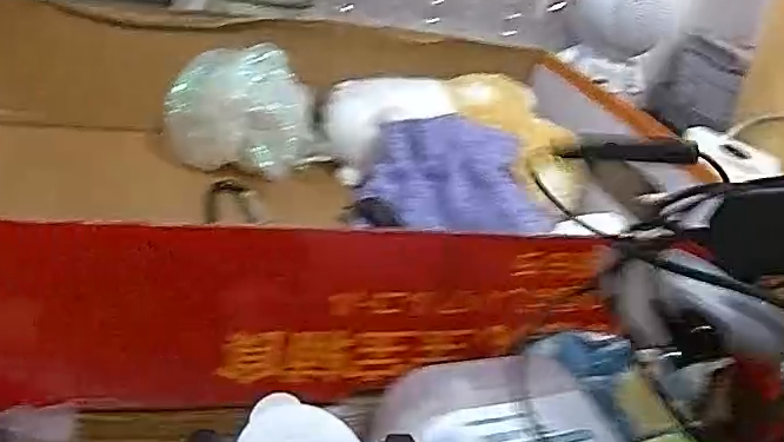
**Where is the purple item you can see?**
It is inside the open cardboard box, next to a yellow item.

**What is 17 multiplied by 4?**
17 multiplied by 4 is 68.

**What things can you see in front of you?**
I can see an open red box, a shiny crinkled plastic bundle, purple, white and yellow soft-looking items, and some black cables.

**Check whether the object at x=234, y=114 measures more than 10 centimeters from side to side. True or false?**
False.

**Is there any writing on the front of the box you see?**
Yes, there is.

